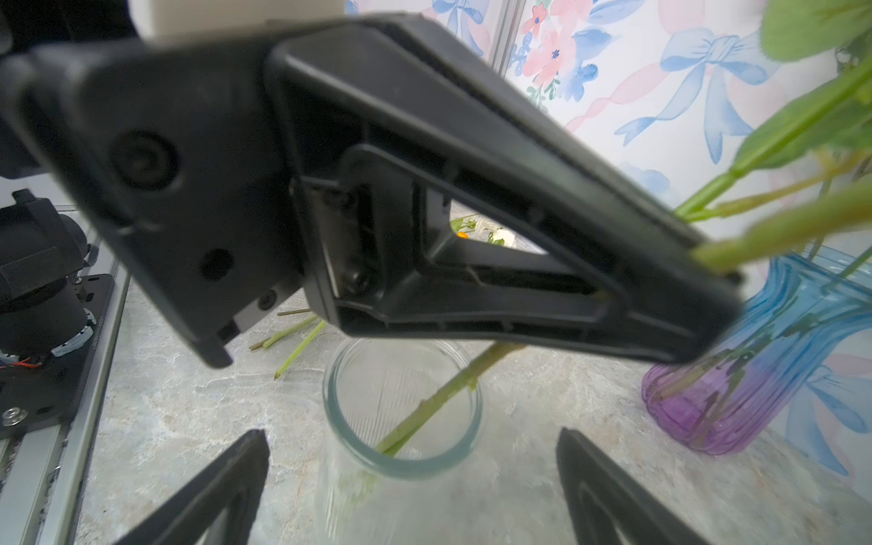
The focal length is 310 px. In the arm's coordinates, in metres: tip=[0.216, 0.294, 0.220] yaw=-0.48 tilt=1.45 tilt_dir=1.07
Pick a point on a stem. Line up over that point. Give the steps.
Stem: pixel (283, 368)
Where the gripper would land: (409, 446)
Offset right in the picture ≈ -0.108 m
Offset up in the picture ≈ 0.181 m
Picture right, in the arm's axes = (cos(yaw), sin(yaw)) = (cos(-0.48), sin(-0.48)) = (0.887, -0.462)
Picture up, in the arm's axes = (-sin(yaw), cos(yaw)) = (0.462, 0.887)
Move = offset right * picture right + offset up * picture up = -0.108 * (0.887, -0.462) + 0.181 * (0.462, 0.887) = (-0.012, 0.210) m
Goal = tip + move = (0.216, 0.294) + (-0.012, 0.210) = (0.204, 0.504) m
Length of the move = sqrt((-0.012)^2 + 0.210^2) = 0.210 m
Lined up already (within 0.02 m)? 0.210 >= 0.02, so no
